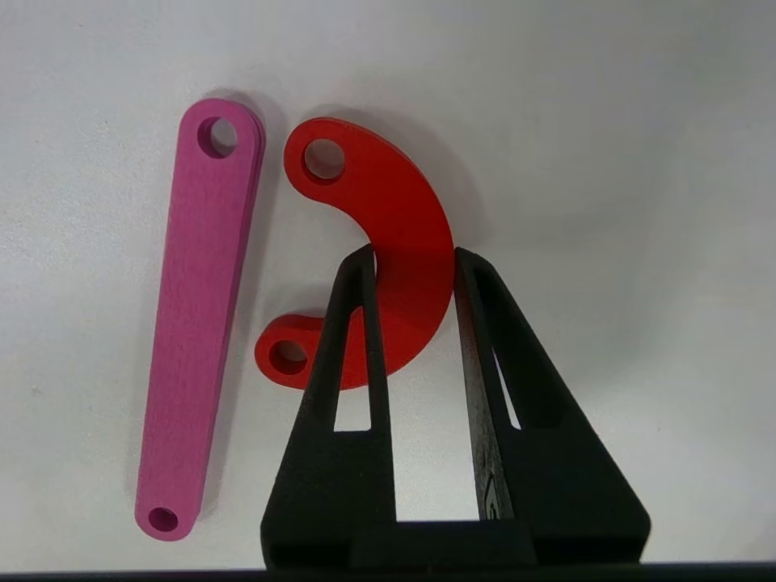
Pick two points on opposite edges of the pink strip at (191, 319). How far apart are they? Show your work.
True size ≈ 1.9 cm
Edge pixels: (157, 315), (229, 324)
Apparent size = √((229 - 157)² + (324 - 315)²) = 73 px
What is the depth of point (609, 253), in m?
0.128
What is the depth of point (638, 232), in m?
0.126
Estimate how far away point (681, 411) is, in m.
0.139
